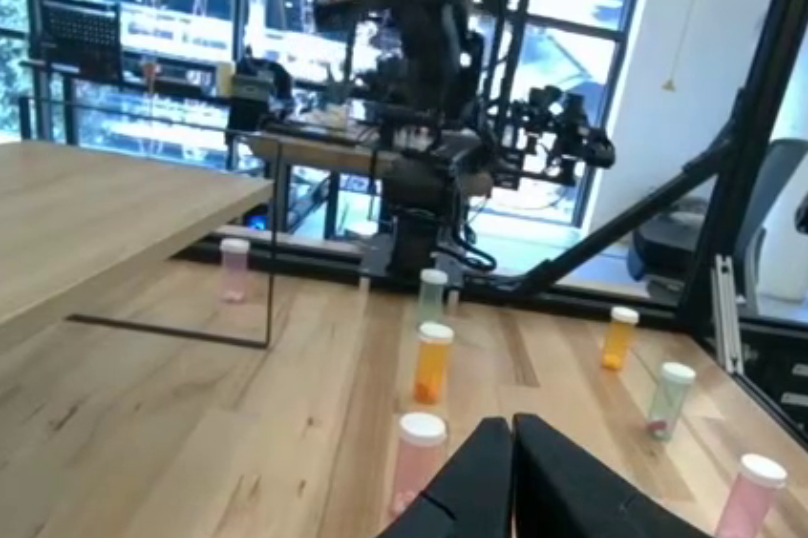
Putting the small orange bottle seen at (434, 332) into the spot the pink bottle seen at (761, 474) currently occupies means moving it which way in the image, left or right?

right

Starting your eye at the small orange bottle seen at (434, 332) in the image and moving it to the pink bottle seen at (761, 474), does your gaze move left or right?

right

